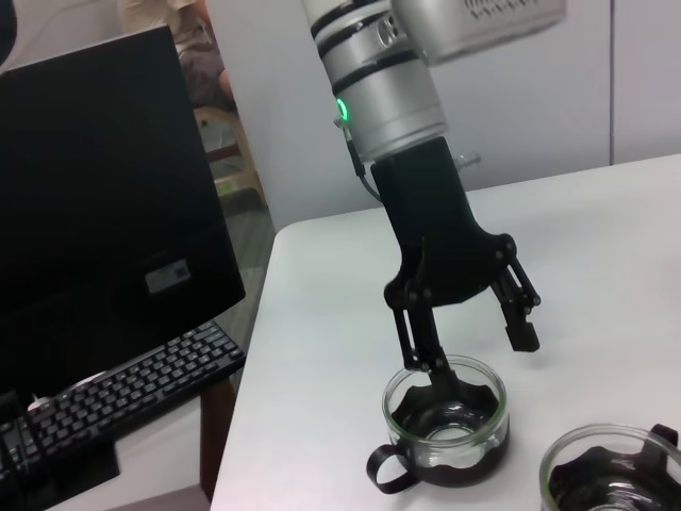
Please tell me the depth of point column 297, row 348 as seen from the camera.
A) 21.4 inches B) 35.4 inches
A) 21.4 inches
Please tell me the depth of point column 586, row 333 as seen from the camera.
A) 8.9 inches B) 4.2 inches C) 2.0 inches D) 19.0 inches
D) 19.0 inches
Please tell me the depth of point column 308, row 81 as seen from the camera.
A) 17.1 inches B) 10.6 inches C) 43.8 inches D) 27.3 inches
D) 27.3 inches
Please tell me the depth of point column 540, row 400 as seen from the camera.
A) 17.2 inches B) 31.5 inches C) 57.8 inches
A) 17.2 inches
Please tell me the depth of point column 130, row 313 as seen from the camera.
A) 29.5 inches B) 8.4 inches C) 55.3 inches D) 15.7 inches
A) 29.5 inches
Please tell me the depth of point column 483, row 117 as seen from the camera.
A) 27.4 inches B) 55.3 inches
A) 27.4 inches
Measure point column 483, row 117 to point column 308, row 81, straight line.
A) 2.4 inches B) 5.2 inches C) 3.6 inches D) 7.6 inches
D) 7.6 inches
